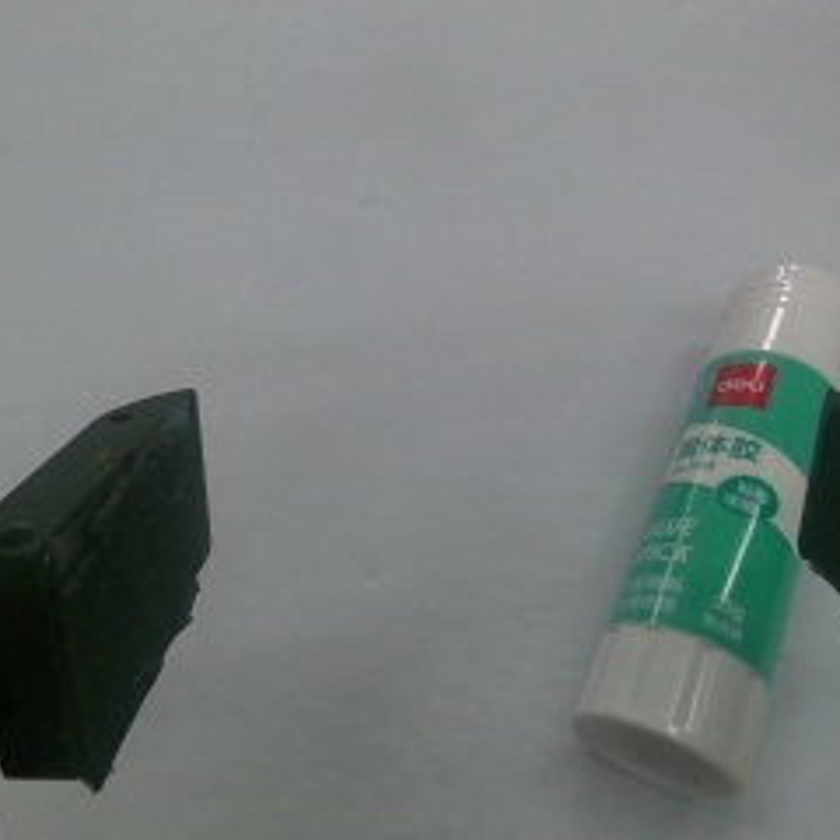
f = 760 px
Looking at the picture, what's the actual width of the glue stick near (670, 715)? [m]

About 0.022 metres.

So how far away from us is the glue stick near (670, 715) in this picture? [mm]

About 100 millimetres.

